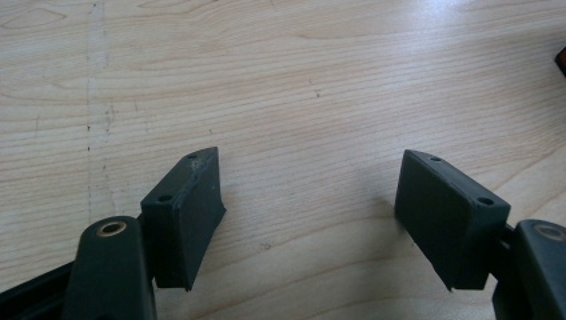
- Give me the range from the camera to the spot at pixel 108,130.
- 0.121 meters
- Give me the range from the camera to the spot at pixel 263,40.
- 0.148 meters
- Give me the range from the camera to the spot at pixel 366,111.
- 0.127 meters
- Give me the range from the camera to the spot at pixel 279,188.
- 0.109 meters
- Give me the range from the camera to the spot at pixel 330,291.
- 0.092 meters
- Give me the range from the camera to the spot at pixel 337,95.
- 0.131 meters
